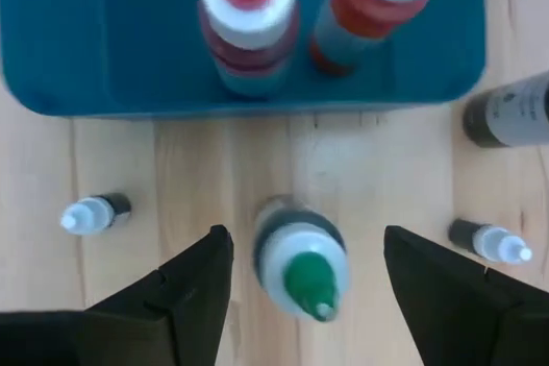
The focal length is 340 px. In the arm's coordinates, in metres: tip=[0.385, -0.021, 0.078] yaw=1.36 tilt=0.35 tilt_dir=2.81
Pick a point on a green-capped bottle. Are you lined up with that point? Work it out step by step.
Green-capped bottle: pixel (300, 258)
Going straight down, the gripper lands at: (310, 237)
Offset right in the image: about -0.004 m
Offset up in the image: about -0.005 m
Image right, in the arm's axes = (cos(yaw), sin(yaw)) = (cos(1.36), sin(1.36)) = (0.209, 0.978)
Image up, in the arm's axes = (-sin(yaw), cos(yaw)) = (-0.978, 0.209)
Move = offset right * image right + offset up * image up = -0.004 * (0.209, 0.978) + (-0.005) * (-0.978, 0.209) = (0.004, -0.005) m
New position = tip + move = (0.385, -0.021) + (0.004, -0.005) = (0.389, -0.026) m
Distance to move = sqrt(0.004^2 + (-0.005)^2) = 0.006 m
Lined up (within 0.02 m)? 0.006 < 0.02, so yes
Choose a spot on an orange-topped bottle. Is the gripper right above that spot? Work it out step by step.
Orange-topped bottle: pixel (360, 16)
Going straight down, the gripper lands at: (310, 237)
Offset right in the image: about 0.019 m
Offset up in the image: about 0.078 m
Image right, in the arm's axes = (cos(yaw), sin(yaw)) = (cos(1.36), sin(1.36)) = (0.209, 0.978)
Image up, in the arm's axes = (-sin(yaw), cos(yaw)) = (-0.978, 0.209)
Move = offset right * image right + offset up * image up = 0.019 * (0.209, 0.978) + 0.078 * (-0.978, 0.209) = (-0.072, 0.035) m
New position = tip + move = (0.385, -0.021) + (-0.072, 0.035) = (0.313, 0.014) m
Distance to move = sqrt((-0.072)^2 + 0.035^2) = 0.080 m
Lined up (within 0.02 m)? 0.080 >= 0.02, so no
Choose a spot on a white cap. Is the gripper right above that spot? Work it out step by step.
White cap: pixel (86, 216)
Going straight down, the gripper lands at: (310, 237)
Offset right in the image: about -0.095 m
Offset up in the image: about 0.001 m
Image right, in the arm's axes = (cos(yaw), sin(yaw)) = (cos(1.36), sin(1.36)) = (0.209, 0.978)
Image up, in the arm's axes = (-sin(yaw), cos(yaw)) = (-0.978, 0.209)
Move = offset right * image right + offset up * image up = -0.095 * (0.209, 0.978) + 0.001 * (-0.978, 0.209) = (-0.021, -0.093) m
New position = tip + move = (0.385, -0.021) + (-0.021, -0.093) = (0.364, -0.114) m
Distance to move = sqrt((-0.021)^2 + (-0.093)^2) = 0.095 m
Lined up (within 0.02 m)? 0.095 >= 0.02, so no
